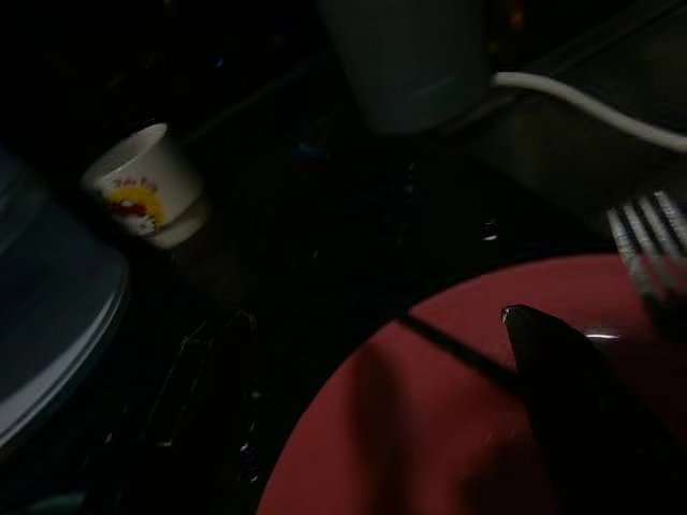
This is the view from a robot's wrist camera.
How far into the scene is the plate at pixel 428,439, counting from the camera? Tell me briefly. 15.9 cm, roughly.
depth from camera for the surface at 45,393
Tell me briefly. 28.6 cm, roughly.
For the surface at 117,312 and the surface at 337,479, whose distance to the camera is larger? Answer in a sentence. The surface at 117,312 lies farther out.
